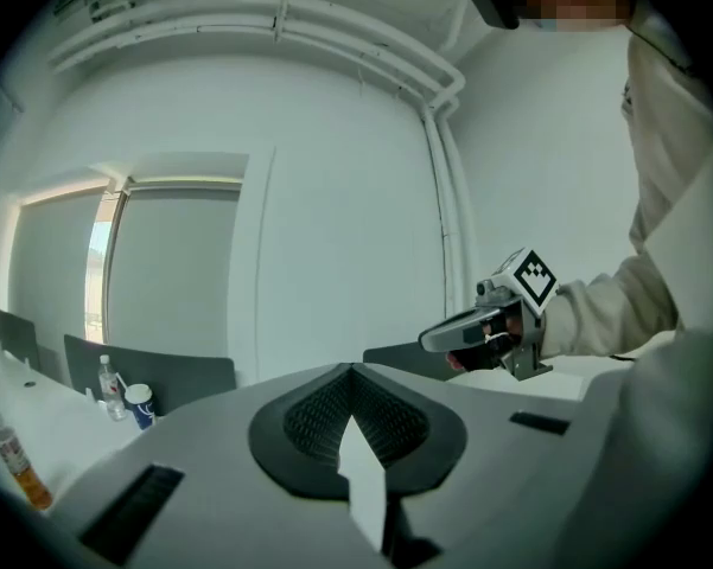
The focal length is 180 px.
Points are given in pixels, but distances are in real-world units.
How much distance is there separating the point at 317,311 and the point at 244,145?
2.537 ft

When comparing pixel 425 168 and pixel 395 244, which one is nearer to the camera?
pixel 395 244

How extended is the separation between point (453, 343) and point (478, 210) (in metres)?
1.251

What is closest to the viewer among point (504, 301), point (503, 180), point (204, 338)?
point (504, 301)

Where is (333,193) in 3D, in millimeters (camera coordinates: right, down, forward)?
(-99, -406, 738)

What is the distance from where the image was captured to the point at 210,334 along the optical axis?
619 millimetres

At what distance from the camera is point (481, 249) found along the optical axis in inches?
40.57

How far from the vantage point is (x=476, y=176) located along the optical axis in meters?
1.032

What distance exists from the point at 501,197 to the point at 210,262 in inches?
65.19

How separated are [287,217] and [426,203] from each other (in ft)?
2.669

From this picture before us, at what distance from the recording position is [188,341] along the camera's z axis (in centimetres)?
57.3

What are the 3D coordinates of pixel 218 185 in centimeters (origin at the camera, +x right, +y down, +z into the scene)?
(-65.1, -47.1, 64.8)

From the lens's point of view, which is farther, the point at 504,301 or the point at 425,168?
the point at 425,168

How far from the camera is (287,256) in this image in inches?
25.19

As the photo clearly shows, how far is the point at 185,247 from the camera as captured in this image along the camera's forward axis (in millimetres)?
591

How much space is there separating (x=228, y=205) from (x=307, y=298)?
58.6cm

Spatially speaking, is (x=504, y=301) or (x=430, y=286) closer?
(x=504, y=301)

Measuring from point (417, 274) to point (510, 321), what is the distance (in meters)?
0.752

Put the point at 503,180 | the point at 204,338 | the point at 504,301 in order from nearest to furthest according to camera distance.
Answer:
1. the point at 504,301
2. the point at 204,338
3. the point at 503,180

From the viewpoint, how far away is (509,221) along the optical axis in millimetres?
870

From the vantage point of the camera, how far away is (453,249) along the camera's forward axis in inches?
36.69

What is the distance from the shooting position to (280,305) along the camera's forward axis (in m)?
0.619

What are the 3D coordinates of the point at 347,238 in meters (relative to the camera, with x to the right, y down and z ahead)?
(-0.040, -0.197, 0.751)
